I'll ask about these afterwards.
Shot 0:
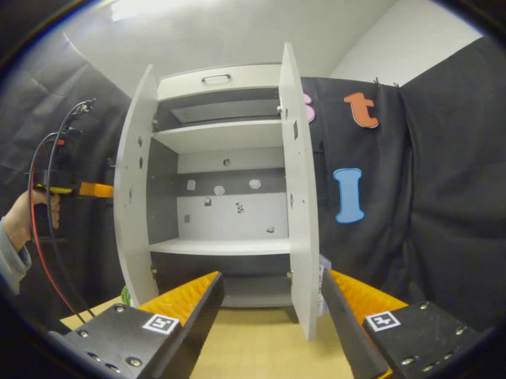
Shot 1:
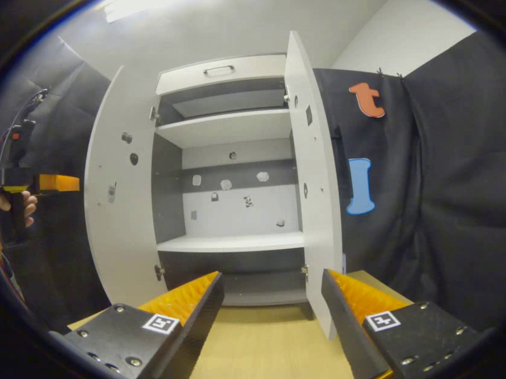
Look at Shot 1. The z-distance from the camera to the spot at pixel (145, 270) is 18.8 in.
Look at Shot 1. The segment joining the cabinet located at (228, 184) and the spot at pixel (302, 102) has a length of 20.9 in.
